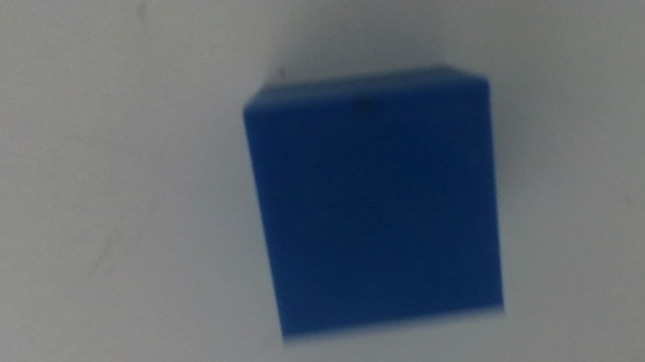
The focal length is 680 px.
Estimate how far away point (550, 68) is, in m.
0.19
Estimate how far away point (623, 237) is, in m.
0.20
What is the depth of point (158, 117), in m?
0.18
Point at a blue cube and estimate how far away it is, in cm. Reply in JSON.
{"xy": [371, 146], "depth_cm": 13.3}
